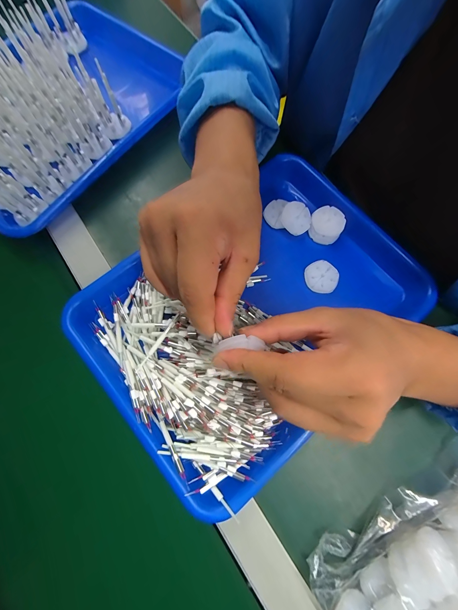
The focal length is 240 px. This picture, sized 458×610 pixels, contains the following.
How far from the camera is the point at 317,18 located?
208 mm

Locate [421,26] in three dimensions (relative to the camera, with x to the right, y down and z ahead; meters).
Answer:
(0.132, -0.191, 0.167)

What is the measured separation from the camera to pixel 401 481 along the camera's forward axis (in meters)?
0.234

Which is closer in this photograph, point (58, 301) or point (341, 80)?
point (341, 80)

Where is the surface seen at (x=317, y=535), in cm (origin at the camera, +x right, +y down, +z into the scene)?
(8.1, 21.1, 22.3)

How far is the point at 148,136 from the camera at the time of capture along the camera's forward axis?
33.7 cm

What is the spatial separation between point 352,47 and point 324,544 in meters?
0.430

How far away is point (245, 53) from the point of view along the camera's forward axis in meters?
0.225

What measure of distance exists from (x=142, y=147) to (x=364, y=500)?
48.6cm

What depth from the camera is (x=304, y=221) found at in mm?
291

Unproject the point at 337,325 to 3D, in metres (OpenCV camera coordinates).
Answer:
(0.073, 0.014, 0.163)

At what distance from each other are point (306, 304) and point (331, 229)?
0.095 metres

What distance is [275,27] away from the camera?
22.8 centimetres

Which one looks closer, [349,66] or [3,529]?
[349,66]

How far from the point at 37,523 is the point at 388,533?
2.354 ft

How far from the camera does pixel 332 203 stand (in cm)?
30.5

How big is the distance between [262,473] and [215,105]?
32.4 centimetres

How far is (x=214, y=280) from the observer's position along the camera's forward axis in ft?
0.507

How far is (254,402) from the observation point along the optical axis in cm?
21.9

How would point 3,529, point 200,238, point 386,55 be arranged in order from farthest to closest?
point 3,529 > point 386,55 > point 200,238

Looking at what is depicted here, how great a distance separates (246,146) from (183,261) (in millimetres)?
124

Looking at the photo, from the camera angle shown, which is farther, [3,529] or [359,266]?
[3,529]

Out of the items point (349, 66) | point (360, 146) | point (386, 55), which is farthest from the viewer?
point (360, 146)
